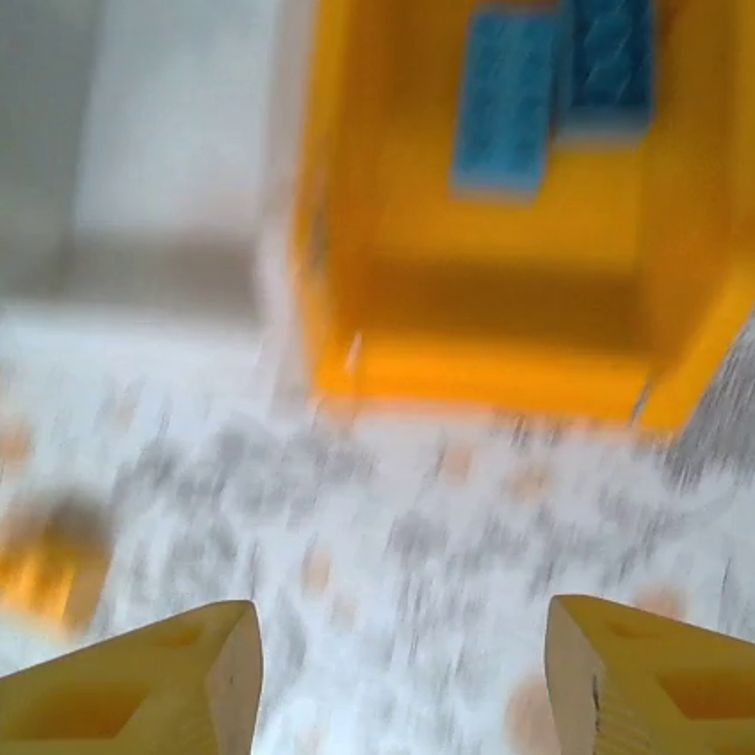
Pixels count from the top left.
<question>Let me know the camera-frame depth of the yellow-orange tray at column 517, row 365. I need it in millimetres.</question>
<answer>Approximately 215mm</answer>
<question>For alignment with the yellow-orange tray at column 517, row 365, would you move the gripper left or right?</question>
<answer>Right</answer>
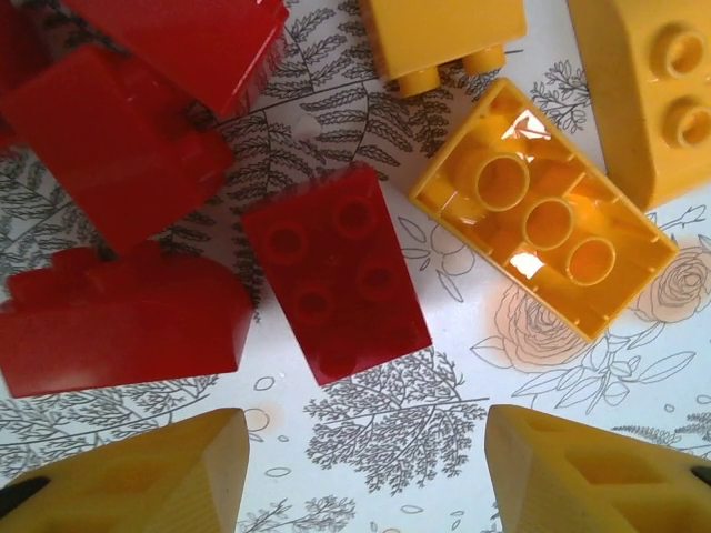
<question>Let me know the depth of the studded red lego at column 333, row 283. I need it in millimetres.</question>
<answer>Approximately 101mm</answer>
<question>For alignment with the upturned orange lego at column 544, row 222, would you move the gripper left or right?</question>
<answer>Right</answer>
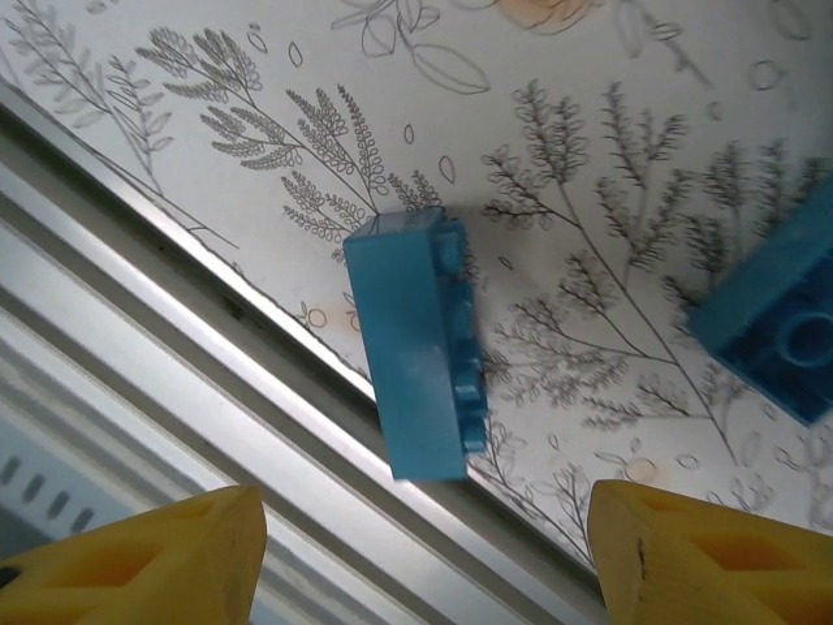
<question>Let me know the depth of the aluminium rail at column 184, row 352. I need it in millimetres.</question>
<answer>Approximately 165mm</answer>
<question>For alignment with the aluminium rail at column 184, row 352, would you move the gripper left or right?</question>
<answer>Left</answer>
